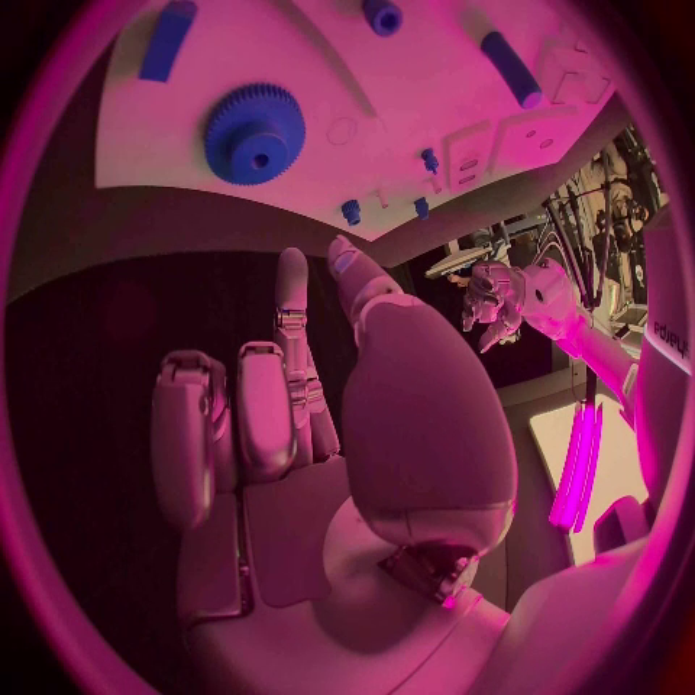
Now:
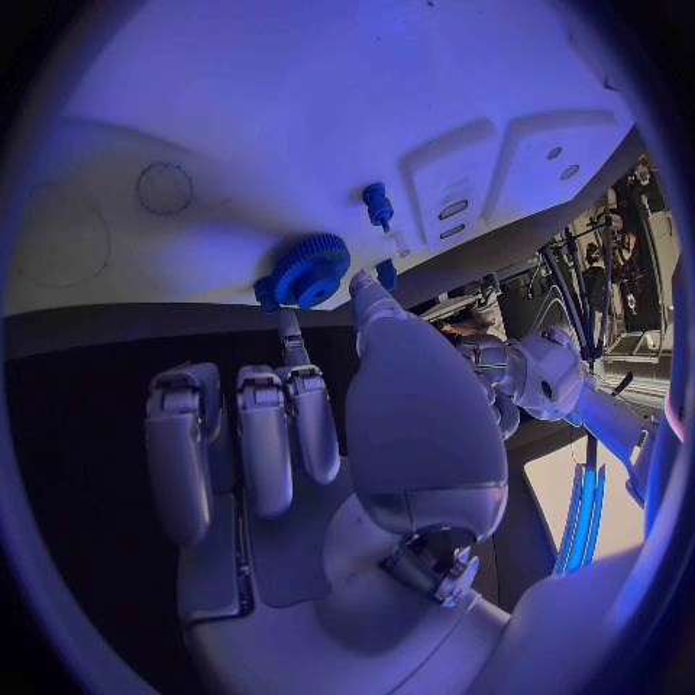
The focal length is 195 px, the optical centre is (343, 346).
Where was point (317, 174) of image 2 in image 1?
[406, 141]
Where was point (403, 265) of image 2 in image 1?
[434, 202]
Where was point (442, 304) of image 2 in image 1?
[453, 255]
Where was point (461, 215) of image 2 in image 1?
[473, 168]
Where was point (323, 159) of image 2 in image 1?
[411, 135]
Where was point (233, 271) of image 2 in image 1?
[338, 190]
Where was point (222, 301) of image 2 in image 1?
[315, 216]
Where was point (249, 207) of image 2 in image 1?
[370, 151]
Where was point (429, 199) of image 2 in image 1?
[456, 158]
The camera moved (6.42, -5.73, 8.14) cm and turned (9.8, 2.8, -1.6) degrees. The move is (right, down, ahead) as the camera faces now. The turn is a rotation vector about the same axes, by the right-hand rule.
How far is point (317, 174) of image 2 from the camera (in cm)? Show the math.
Match in image 1: (406, 141)
Lens distortion: too large to triangulate
Estimated depth ≈ 7.5 cm
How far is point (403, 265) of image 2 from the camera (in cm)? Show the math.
Match in image 1: (434, 202)
Lens distortion: too large to triangulate
Estimated depth ≈ 22.3 cm
